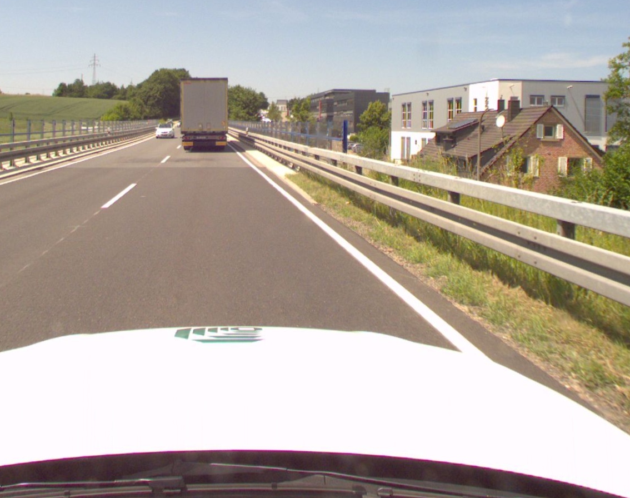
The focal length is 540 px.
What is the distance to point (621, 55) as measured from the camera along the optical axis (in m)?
22.2

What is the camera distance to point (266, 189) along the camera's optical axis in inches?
498

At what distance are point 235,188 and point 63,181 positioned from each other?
5124mm

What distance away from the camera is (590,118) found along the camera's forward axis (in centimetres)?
8350

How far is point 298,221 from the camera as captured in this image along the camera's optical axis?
879cm

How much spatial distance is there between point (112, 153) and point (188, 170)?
1158 cm

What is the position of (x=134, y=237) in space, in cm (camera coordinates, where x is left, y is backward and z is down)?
(249, -718, -11)

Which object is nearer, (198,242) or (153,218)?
(198,242)

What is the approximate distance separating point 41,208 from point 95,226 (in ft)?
8.52

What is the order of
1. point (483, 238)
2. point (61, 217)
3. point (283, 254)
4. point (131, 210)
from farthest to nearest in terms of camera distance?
point (131, 210) → point (61, 217) → point (283, 254) → point (483, 238)

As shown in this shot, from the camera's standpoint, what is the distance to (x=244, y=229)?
26.3 ft

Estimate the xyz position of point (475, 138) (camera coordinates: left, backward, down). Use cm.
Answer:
(-1245, -4583, -888)

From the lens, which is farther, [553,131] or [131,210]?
[553,131]

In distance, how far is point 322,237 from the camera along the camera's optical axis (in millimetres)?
7546

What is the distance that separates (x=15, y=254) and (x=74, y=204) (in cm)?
419

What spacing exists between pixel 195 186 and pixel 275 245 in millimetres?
6927

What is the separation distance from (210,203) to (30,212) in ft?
11.0

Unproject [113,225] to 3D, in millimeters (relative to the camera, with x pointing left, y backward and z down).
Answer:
(3113, -7949, -285)

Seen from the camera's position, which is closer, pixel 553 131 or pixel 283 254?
pixel 283 254

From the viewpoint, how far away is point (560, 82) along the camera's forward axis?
267 ft

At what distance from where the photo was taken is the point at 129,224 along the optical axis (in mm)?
8077

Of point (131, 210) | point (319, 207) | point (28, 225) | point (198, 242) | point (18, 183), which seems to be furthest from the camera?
point (18, 183)

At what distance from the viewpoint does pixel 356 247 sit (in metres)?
7.18
